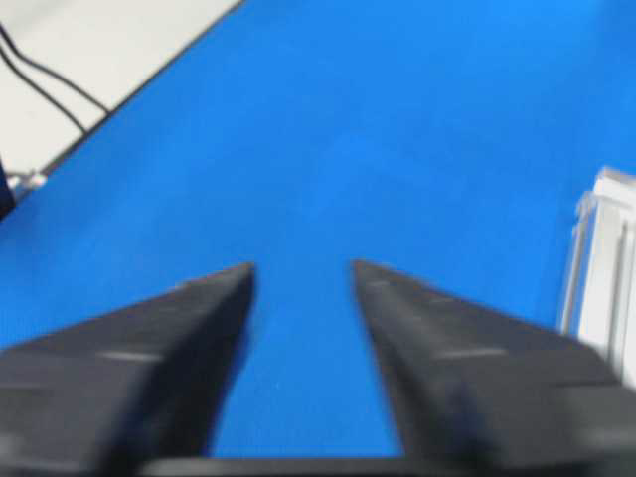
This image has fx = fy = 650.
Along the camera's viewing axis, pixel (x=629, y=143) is 0.379 metres out.
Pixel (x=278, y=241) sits 0.296 metres from the camera.
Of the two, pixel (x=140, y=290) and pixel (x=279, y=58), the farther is pixel (x=279, y=58).
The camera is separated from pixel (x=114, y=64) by 0.386 metres.
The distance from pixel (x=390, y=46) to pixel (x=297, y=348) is 0.238 metres.
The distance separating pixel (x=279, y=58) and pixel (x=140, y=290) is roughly 0.187 metres.
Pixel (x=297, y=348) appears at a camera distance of 0.260 metres.
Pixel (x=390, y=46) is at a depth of 0.416 metres.
